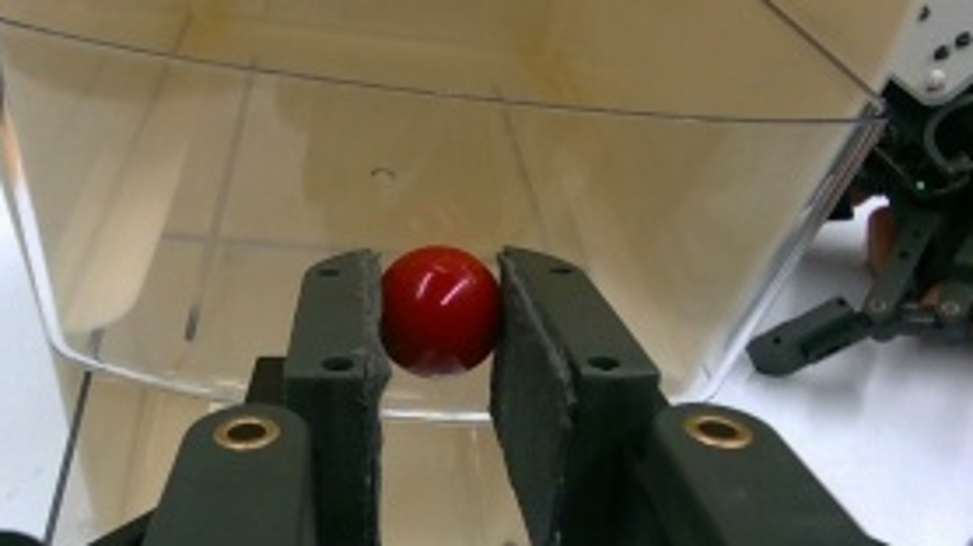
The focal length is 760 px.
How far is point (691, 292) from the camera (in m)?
0.142
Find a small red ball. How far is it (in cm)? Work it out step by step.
Location: (439, 288)
Endpoints: (441, 246), (441, 372)
Apparent size = 372 − 246 = 126 px
True size ≈ 1.8 cm
Depth = focal length × true size ÷ apparent size = 760 × 1.8 ÷ 126 = 10.9 cm
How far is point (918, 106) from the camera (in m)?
0.279
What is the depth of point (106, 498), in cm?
22.9
